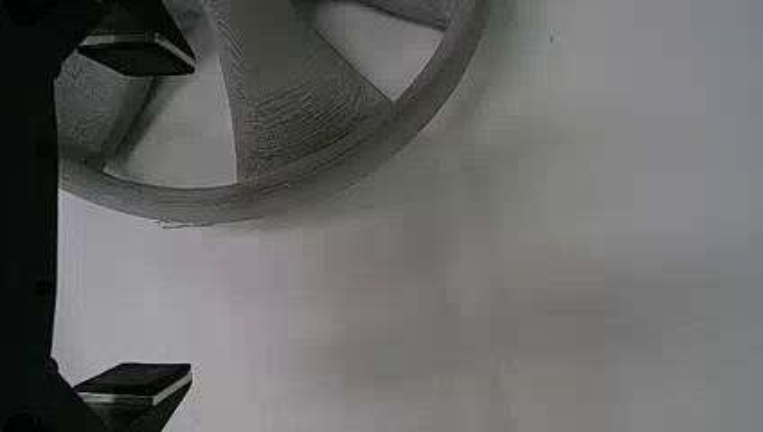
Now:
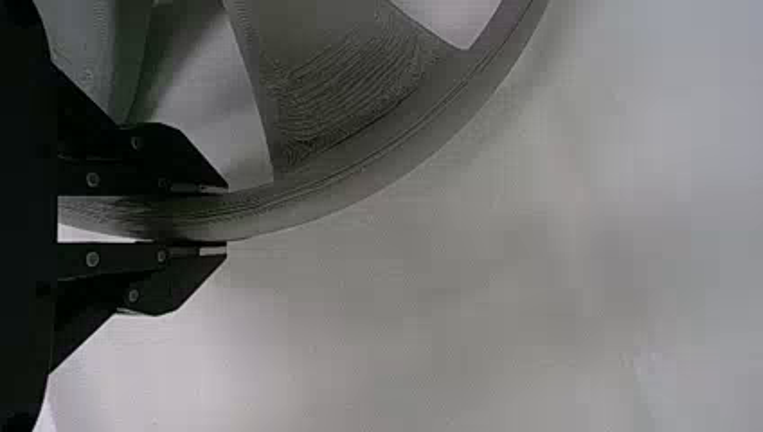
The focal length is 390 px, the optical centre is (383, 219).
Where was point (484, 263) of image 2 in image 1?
[396, 266]
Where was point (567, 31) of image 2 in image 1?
[487, 89]
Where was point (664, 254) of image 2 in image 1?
[540, 276]
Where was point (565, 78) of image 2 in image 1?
[480, 126]
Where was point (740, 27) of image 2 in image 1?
[622, 103]
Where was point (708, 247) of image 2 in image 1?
[575, 275]
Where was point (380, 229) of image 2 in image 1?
[318, 229]
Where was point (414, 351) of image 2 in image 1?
[332, 329]
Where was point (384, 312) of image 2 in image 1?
[312, 295]
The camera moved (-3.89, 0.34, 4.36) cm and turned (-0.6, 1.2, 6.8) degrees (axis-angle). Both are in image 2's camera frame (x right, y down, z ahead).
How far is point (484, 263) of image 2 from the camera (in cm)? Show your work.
Same point in image 1: (396, 266)
Lens distortion: small
Without the rotation = (396, 266) rotated by (0.6, -1.2, -6.8) degrees = (393, 260)
Parallax in x = 393 - 484 = -91 px
Pixels from centre = 393 - 383 = 10 px
Depth = (focal length × move right - pixels from centre × move ahead) / parallax = (390 × (-3.89) - 10 × 4.36) / (-91) = (-1517.1 - 43.6) / (-91) = -1560.7 / (-91) = 17.2 cm
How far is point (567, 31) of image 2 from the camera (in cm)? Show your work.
Same point in image 1: (487, 89)
Lens distortion: small
Without the rotation = (487, 89) rotated by (0.6, -1.2, -6.8) degrees = (462, 74)
Parallax in x = 462 - 567 = -105 px
Pixels from centre = 462 - 383 = 79 px
Depth = (focal length × move right - pixels from centre × move ahead) / parallax = (390 × (-3.89) - 79 × 4.36) / (-105) = (-1517.1 - 344.44) / (-105) = -1861.54 / (-105) = 17.7 cm
